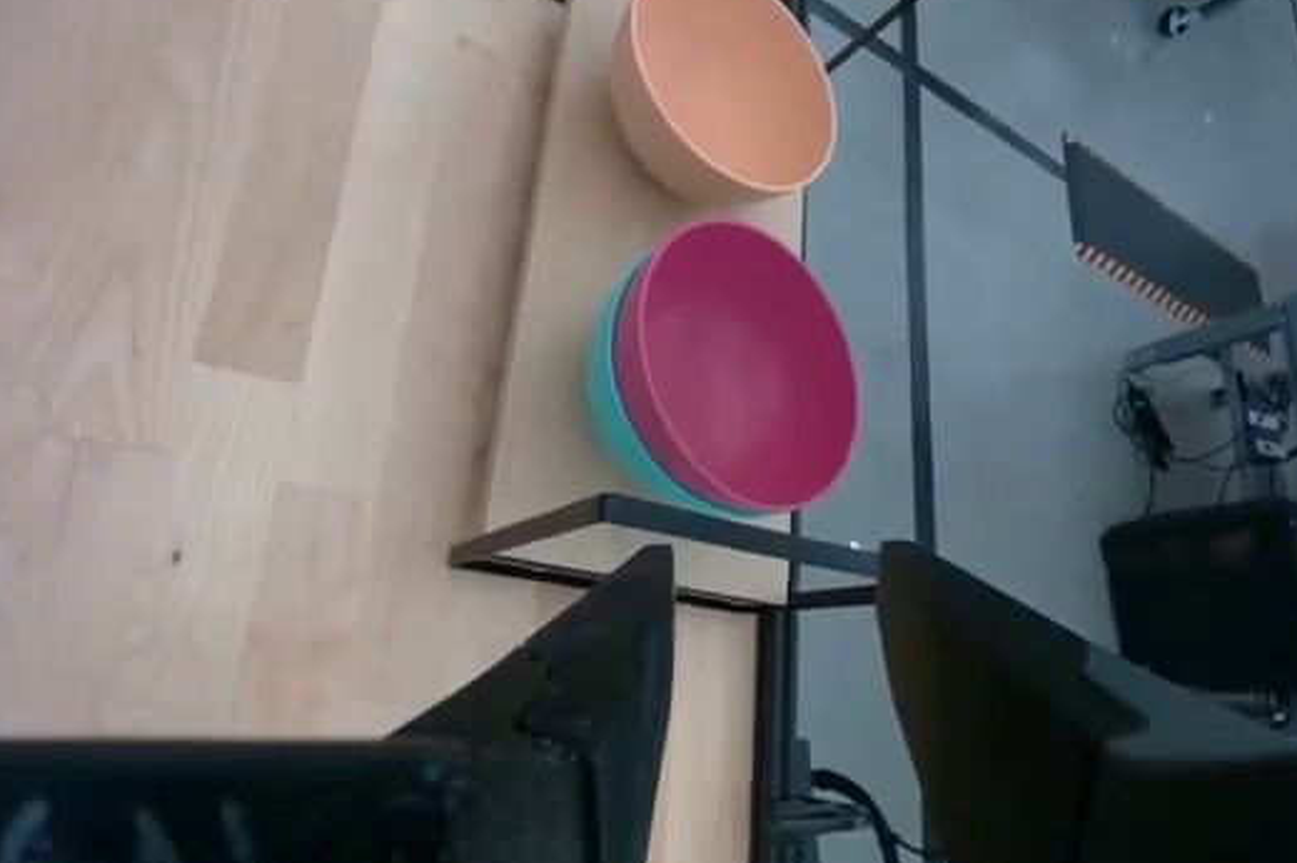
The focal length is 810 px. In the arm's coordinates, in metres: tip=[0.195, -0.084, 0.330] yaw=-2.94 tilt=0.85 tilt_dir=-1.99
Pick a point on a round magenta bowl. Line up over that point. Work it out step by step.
Round magenta bowl: pixel (732, 352)
Spot straight below the gripper: (314, 652)
Gap right in the image ~ 0.180 m
Gap up in the image ~ 0.163 m
Image right, in the arm's axes = (cos(yaw), sin(yaw)) = (cos(-2.94), sin(-2.94)) = (-0.980, -0.200)
Image up, in the arm's axes = (-sin(yaw), cos(yaw)) = (0.200, -0.980)
Move = gap right * image right + gap up * image up = 0.180 * (-0.980, -0.200) + 0.163 * (0.200, -0.980) = (-0.144, -0.196) m
Goal = tip + move = (0.195, -0.084) + (-0.144, -0.196) = (0.051, -0.280) m
Length of the move = sqrt((-0.144)**2 + (-0.196)**2) = 0.243 m
Lined up already (within 0.02 m)? 0.243 >= 0.02, so no
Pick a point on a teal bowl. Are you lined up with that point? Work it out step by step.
Teal bowl: pixel (609, 420)
Spot straight below the gripper: (314, 652)
Gap right in the image ~ 0.102 m
Gap up in the image ~ 0.108 m
Image right, in the arm's axes = (cos(yaw), sin(yaw)) = (cos(-2.94), sin(-2.94)) = (-0.980, -0.200)
Image up, in the arm's axes = (-sin(yaw), cos(yaw)) = (0.200, -0.980)
Move = gap right * image right + gap up * image up = 0.102 * (-0.980, -0.200) + 0.108 * (0.200, -0.980) = (-0.078, -0.126) m
Goal = tip + move = (0.195, -0.084) + (-0.078, -0.126) = (0.117, -0.210) m
Length of the move = sqrt((-0.078)**2 + (-0.126)**2) = 0.148 m
Lined up (within 0.02 m)? 0.148 >= 0.02, so no
